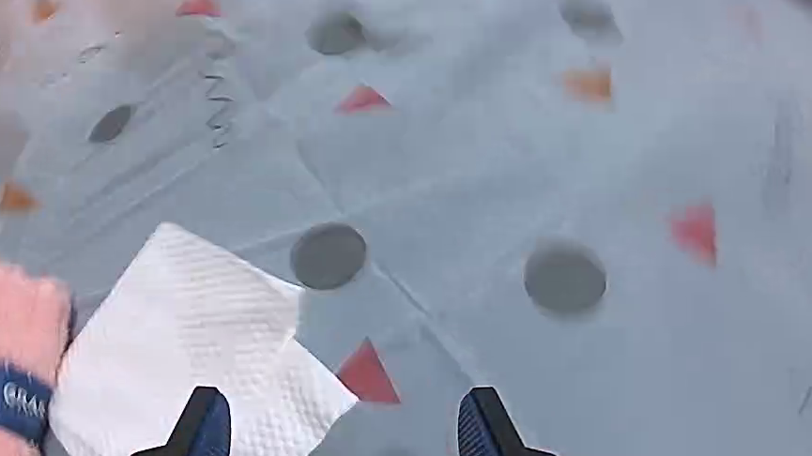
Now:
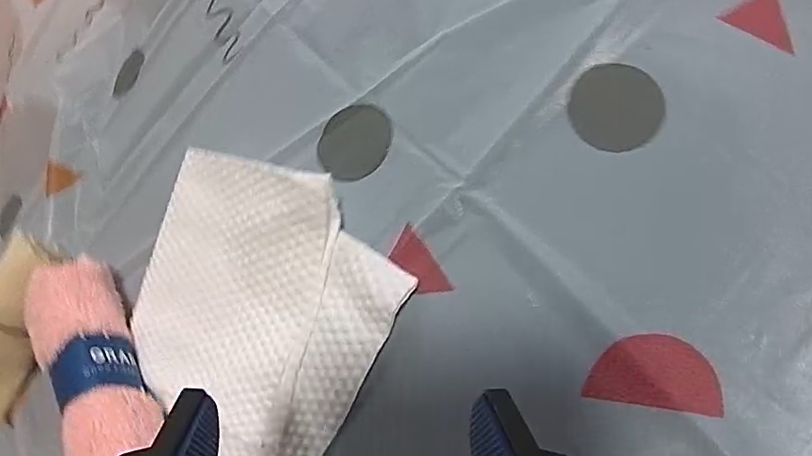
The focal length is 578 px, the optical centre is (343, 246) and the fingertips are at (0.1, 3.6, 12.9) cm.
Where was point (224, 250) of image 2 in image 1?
[176, 326]
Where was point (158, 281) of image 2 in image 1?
[99, 336]
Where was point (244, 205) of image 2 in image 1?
[207, 290]
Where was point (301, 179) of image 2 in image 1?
[272, 282]
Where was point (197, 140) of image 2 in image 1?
[172, 213]
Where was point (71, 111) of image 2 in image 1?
[45, 139]
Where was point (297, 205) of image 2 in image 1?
[261, 305]
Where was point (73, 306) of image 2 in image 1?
[16, 330]
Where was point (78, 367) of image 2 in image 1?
out of view
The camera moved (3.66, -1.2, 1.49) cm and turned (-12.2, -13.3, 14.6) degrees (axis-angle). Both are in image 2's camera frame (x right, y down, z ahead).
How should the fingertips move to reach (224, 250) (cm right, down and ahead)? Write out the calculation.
Match in image 1: (176, 326)
Lens distortion: small
Without the rotation = (176, 326) rotated by (12.2, 13.3, -14.6) degrees = (324, 223)
Disparity in x = 324 - 224 = 100 px
Pixels from centre = 324 - 343 = -19 px
Depth = (focal length * move right - pixels from centre * move ahead) / disparity = (578 * 3.66 - (-19) * 1.49) / 100 = (2115.48 - (-28.31)) / 100 = 2143.79 / 100 = 21.4 cm
Right of the camera = (x - centre x) * depth / focal length = (224 - 343) * 21.4 / 578 = -4.4 cm
Down from the camera = (y - centre y) * depth / focal length = (250 - 246) * 21.4 / 578 = 0.1 cm
Offset = (right, down, depth) - fingertips = (-4.4, 0.1, 21.4) - (0.1, 3.6, 12.9) = (-4.5, -3.5, 8.5) cm
If I closed now, would that point be between the fingertips? no
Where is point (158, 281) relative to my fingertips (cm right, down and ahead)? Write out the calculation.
Match in image 1: (99, 336)
Lens distortion: large, but it mostly cancels out here
Without the rotation = (99, 336) rotated by (12.2, 13.3, -14.6) degrees = (260, 249)
Disparity in x = 260 - 158 = 102 px
Pixels from centre = 260 - 343 = -83 px
Depth = (focal length * move right - pixels from centre * move ahead) / disparity = (578 * 3.66 - (-83) * 1.49) / 102 = (2115.48 - (-123.67)) / 102 = 2239.15 / 102 = 22.0 cm
Right of the camera ~ -7.3 cm
Down from the camera ~ 1.4 cm
Offset = (right, down, depth) - fingertips = (-7.3, 1.4, 22.0) - (0.1, 3.6, 12.9) = (-7.4, -2.2, 9.1) cm
If I closed now, would that point be between the fingertips? no
